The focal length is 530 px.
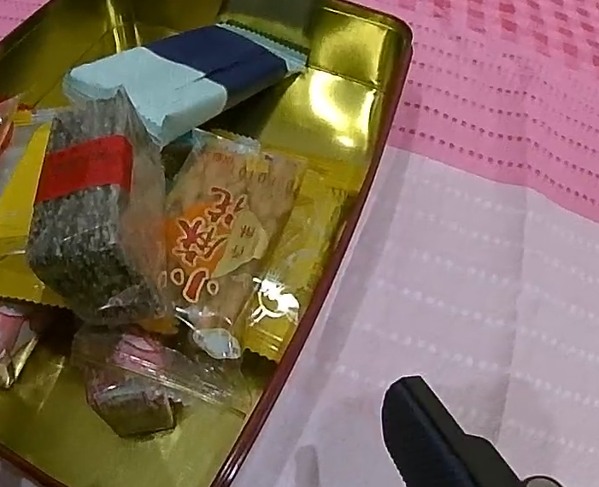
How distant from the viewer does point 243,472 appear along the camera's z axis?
16.6cm

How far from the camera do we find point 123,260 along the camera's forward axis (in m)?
0.12

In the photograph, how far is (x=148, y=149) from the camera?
0.16 metres

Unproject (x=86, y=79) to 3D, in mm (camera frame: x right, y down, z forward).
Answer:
(-83, -66, 190)

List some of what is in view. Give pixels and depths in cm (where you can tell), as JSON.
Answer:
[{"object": "red band", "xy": [87, 168]}, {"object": "printed rice-cracker pack", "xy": [226, 225], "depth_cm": 16.4}, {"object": "blue-and-pale-blue packet", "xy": [182, 78], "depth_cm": 21.0}]

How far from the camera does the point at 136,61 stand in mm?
211

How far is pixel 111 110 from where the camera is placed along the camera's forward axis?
0.473ft

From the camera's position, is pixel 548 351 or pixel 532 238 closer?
pixel 548 351

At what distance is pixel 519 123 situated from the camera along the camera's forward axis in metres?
0.27

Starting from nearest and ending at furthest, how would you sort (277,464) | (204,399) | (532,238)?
(204,399) → (277,464) → (532,238)

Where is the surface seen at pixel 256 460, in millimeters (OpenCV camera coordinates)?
(-12, 74, 169)

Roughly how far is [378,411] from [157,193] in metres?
0.11

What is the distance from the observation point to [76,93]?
0.629ft

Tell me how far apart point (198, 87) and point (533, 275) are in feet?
0.55

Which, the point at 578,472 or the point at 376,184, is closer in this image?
the point at 578,472

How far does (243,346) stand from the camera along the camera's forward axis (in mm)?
156

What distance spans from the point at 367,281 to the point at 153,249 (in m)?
0.10
